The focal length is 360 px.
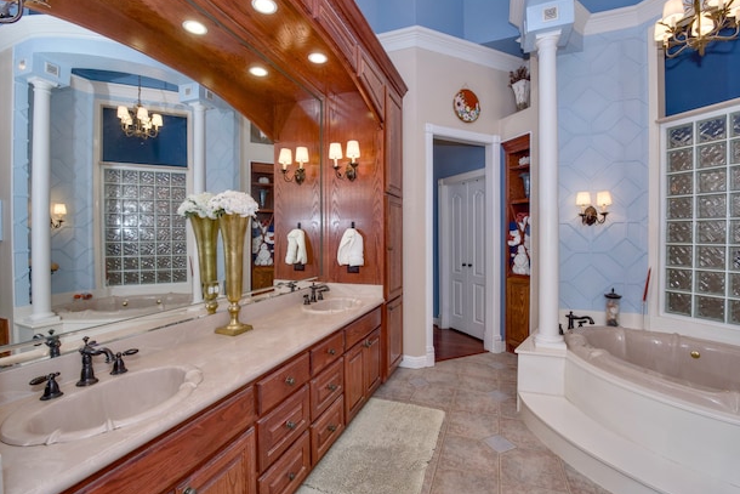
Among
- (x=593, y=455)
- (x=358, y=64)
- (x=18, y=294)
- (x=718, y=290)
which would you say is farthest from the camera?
(x=718, y=290)

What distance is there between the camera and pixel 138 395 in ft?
4.60

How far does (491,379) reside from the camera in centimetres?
346

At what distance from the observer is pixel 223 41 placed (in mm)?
2096

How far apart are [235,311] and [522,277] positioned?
3132 millimetres

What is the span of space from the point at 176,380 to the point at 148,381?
0.10 meters

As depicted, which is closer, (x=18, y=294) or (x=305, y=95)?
(x=18, y=294)

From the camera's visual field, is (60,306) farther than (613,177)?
No

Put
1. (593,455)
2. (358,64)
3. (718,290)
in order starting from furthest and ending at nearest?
1. (718,290)
2. (358,64)
3. (593,455)

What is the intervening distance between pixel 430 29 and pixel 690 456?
3893 millimetres

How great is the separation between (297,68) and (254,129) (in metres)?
0.56

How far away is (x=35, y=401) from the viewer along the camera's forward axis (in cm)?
117

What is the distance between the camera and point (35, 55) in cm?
131

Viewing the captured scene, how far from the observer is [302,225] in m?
3.12

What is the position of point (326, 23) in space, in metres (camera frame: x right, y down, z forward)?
(-0.24, -1.26, 2.02)

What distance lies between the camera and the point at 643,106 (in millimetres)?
3313

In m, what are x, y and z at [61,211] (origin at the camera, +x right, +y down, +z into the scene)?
(-1.20, -0.14, 1.40)

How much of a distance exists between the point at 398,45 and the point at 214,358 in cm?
345

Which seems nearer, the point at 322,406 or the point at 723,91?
the point at 322,406

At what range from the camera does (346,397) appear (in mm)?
2451

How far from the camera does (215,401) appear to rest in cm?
125

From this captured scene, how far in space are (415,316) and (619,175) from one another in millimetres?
2390

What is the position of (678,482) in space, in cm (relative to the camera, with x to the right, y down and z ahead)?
(155, 118, 181)
